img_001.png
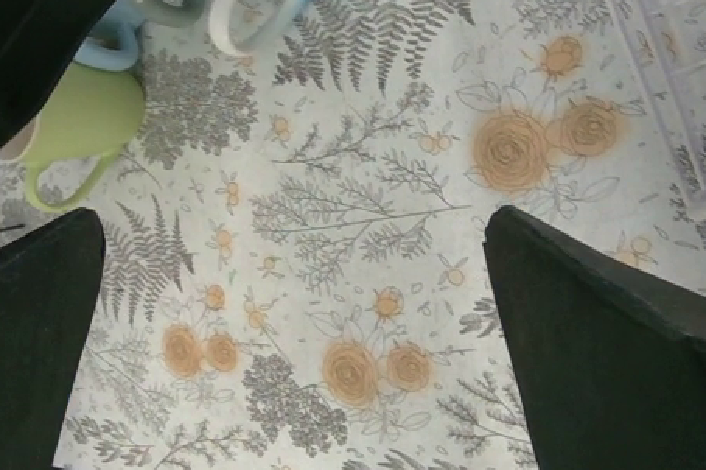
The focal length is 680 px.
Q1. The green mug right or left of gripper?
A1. left

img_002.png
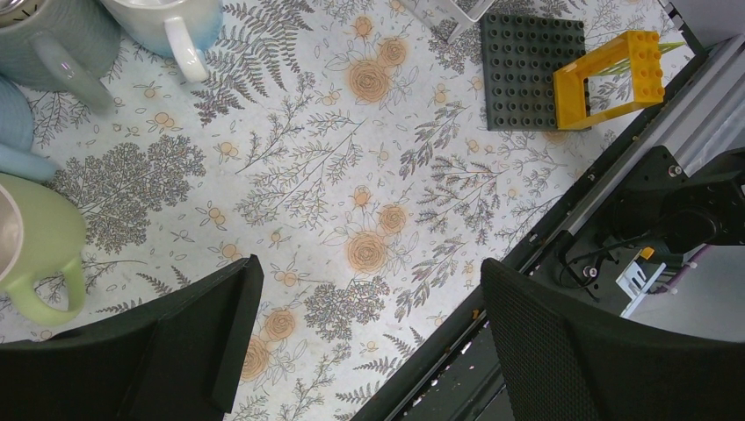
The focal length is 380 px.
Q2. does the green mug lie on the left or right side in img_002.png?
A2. left

